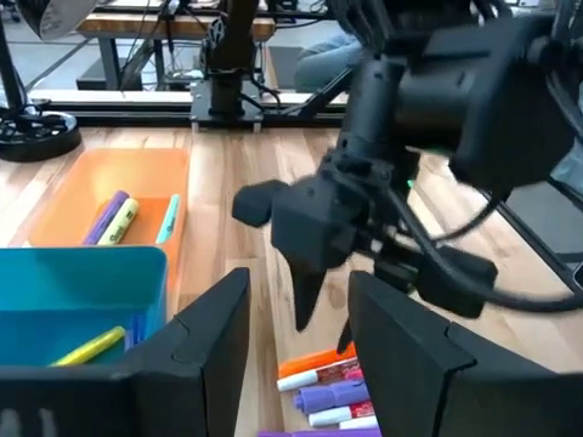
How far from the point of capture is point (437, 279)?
0.23 meters

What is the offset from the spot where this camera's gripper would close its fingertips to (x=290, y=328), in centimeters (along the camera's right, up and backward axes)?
(-0.5, -7.9, -24.5)

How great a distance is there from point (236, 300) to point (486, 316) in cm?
36.8

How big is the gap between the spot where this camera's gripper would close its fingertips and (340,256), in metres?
0.11

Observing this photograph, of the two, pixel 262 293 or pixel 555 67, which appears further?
pixel 262 293

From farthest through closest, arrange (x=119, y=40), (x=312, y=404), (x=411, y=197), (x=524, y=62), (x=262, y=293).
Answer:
(x=119, y=40)
(x=411, y=197)
(x=262, y=293)
(x=312, y=404)
(x=524, y=62)

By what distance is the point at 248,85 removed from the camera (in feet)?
2.56

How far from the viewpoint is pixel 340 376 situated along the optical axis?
31.7 cm

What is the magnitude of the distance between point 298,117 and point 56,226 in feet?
1.52

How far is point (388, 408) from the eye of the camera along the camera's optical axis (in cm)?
8.2

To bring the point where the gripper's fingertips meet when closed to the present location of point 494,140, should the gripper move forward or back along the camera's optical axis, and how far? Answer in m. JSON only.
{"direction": "forward", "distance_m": 0.066}

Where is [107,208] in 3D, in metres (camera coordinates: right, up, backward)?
(-0.215, 0.012, -0.447)

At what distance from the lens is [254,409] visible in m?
0.29

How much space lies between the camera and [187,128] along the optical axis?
2.277 ft

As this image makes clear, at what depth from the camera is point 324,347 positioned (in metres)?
0.34

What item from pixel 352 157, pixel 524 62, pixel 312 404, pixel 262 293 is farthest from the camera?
pixel 262 293

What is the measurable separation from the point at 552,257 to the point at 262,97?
549 mm

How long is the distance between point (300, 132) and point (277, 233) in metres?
0.51

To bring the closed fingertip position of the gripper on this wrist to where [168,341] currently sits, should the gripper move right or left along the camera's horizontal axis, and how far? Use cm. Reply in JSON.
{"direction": "left", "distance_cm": 2.5}

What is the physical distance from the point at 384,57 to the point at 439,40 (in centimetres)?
3.7

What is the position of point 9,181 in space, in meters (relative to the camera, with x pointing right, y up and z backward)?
(-0.388, 0.051, -0.516)

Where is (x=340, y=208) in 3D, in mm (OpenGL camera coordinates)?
(27, 6, -218)

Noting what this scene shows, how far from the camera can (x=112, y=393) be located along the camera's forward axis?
0.111 ft

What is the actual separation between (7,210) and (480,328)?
544 mm

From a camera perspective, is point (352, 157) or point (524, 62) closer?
point (524, 62)

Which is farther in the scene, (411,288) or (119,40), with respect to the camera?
(119,40)

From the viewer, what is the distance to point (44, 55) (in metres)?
3.69
